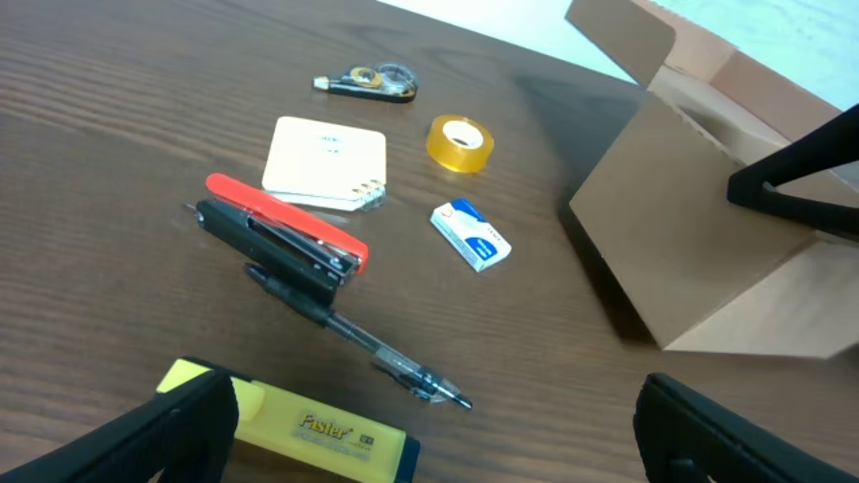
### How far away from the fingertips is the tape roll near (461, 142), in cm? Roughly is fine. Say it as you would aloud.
Twenty-nine centimetres.

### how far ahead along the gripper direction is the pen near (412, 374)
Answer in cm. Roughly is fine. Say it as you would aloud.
Ten centimetres.

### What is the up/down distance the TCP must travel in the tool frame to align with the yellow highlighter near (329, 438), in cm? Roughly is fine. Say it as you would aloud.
Nine centimetres down.

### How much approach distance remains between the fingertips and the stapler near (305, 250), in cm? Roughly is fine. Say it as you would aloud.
Fourteen centimetres.

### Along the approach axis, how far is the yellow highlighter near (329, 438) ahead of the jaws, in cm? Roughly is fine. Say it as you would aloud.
Six centimetres.

